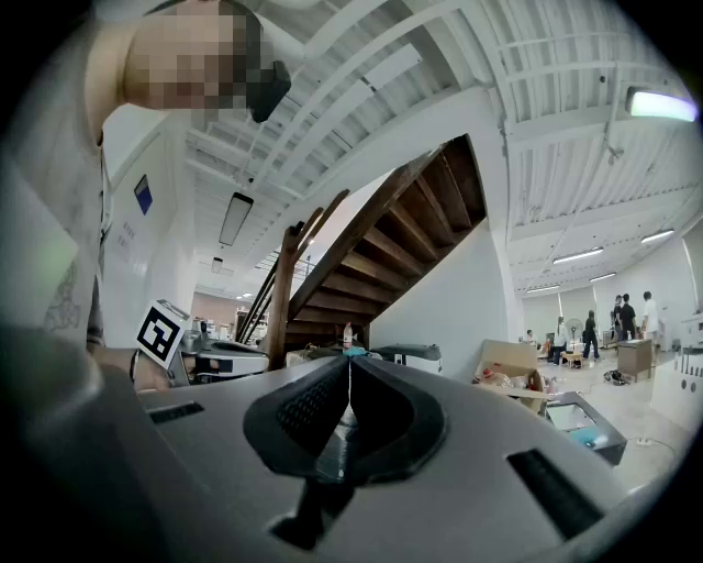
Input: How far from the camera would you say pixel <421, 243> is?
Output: Maybe 1.52m.
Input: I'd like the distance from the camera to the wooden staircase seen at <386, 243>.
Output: That's 1.40m.
